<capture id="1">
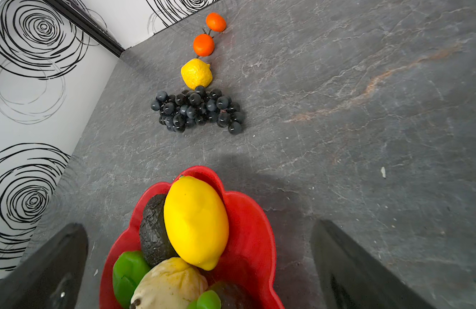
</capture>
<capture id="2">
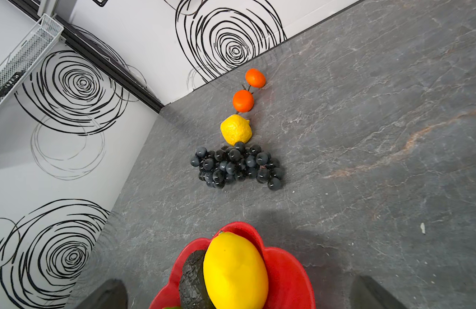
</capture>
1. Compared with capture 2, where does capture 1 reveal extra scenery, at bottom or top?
bottom
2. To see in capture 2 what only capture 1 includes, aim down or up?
down
